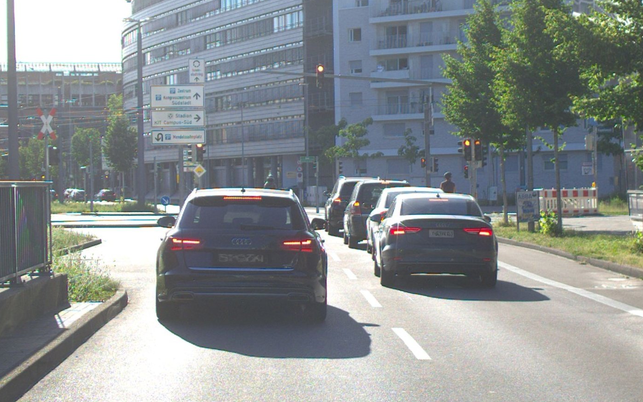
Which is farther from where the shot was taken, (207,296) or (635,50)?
(635,50)

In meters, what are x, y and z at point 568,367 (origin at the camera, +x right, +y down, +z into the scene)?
(2.09, 1.40, 13.45)

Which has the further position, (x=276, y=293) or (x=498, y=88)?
(x=498, y=88)

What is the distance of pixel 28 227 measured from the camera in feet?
50.7

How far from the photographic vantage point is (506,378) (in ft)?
41.6

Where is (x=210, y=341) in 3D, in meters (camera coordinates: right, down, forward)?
(-1.06, 1.33, 15.10)

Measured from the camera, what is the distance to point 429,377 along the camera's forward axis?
12.6 m

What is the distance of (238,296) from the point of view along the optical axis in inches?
626

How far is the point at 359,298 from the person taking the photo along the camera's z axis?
2131 cm

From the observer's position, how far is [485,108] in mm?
49281

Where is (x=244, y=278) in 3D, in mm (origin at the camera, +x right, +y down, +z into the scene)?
(-764, 766, 15828)

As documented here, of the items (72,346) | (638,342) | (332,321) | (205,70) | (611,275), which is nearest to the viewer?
(72,346)

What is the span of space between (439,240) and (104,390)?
39.2ft

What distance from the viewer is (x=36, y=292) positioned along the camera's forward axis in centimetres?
1504

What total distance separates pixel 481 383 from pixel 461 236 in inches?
427

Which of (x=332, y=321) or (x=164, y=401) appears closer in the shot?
(x=164, y=401)

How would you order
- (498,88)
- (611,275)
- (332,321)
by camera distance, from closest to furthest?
(332,321) < (611,275) < (498,88)

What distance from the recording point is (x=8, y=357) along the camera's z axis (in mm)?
12417

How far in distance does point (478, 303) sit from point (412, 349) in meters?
6.30

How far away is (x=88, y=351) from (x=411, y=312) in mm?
6007

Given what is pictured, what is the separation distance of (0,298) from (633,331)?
6848mm

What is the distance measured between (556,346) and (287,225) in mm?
2970

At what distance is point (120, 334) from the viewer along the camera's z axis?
15.6 meters
